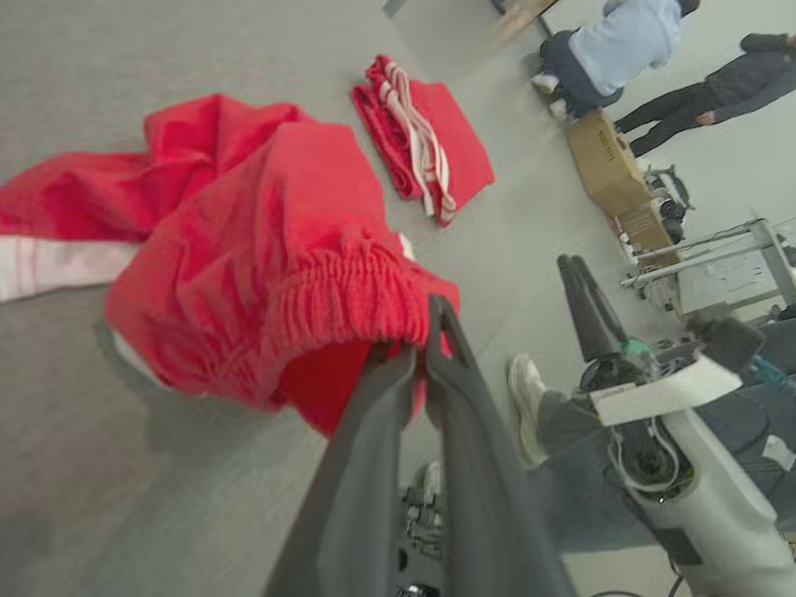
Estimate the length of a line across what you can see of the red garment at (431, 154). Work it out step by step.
Actual span ≈ 17.0 cm
Endpoints: (375, 61), (462, 205)
Span in the image = sqrt((462 - 375)^2 + (205 - 61)^2) = 168 px
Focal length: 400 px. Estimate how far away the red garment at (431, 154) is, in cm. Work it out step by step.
Distance from the camera = focal length * actual span / span in the image = 400 * 17.0 / 168 = 40.5 cm
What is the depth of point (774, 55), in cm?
217.0
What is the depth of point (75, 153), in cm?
18.9
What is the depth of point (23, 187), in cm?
16.7
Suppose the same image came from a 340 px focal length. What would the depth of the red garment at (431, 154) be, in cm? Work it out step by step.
Distance from the camera = focal length * actual span / span in the image = 340 * 17.0 / 168 = 34.4 cm
